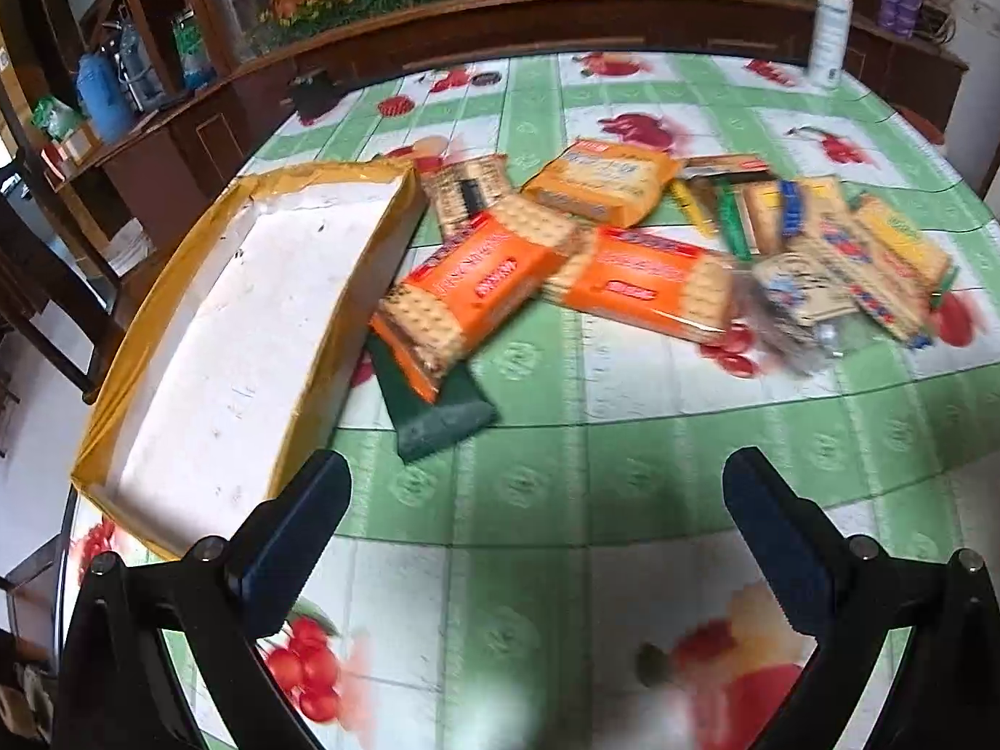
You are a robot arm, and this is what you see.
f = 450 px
Suppose the robot spins its wrist half a turn around the camera's viewing axis. Would the orange-wrapped rectangular cracker packet near (450, 303) then appear right or left of the orange cracker pack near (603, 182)?
(a) left (b) right
b
If a crop mistakenly cut the part of the box near (228, 378) out of the photo, which half was kept, left or right?
(a) right (b) left
a
Suppose the frame gets spun around a half turn. Would the orange-wrapped rectangular cracker packet near (450, 303) then be to the right or left of the orange cracker pack?
(a) right (b) left
a
